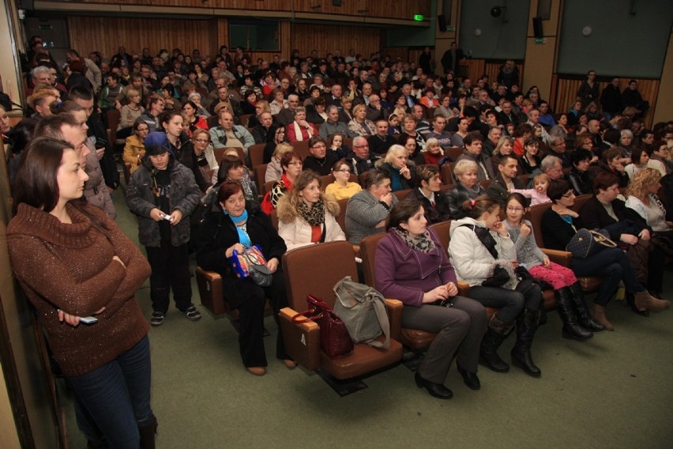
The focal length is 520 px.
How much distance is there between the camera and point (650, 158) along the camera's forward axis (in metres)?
6.29

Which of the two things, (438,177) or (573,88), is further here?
(573,88)

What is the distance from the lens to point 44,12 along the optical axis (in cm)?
1207

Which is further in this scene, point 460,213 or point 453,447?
point 460,213

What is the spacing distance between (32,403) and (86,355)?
22 centimetres

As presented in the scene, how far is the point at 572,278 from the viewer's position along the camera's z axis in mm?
3754

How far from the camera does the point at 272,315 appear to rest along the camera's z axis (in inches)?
156

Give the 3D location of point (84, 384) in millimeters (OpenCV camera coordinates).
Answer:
(-904, 573, 1864)

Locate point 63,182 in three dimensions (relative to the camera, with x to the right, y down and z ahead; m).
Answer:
(-0.93, -0.14, 1.78)

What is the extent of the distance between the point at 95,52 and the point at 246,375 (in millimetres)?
10727

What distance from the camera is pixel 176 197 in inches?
146

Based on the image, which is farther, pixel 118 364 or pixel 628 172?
pixel 628 172

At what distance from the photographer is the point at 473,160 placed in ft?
16.9

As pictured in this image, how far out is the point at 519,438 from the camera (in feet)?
9.21

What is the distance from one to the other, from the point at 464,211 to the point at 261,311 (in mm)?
1796

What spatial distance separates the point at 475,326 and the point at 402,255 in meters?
0.63

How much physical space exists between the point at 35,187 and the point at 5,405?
2.28 feet

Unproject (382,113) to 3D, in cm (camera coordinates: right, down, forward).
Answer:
(81, -196, 918)

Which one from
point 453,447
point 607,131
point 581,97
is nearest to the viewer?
point 453,447

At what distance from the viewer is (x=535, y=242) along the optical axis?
3896mm

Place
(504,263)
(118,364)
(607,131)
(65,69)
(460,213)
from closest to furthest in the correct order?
(118,364) < (504,263) < (460,213) < (607,131) < (65,69)

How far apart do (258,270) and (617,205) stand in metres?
3.36

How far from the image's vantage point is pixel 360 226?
4027 millimetres
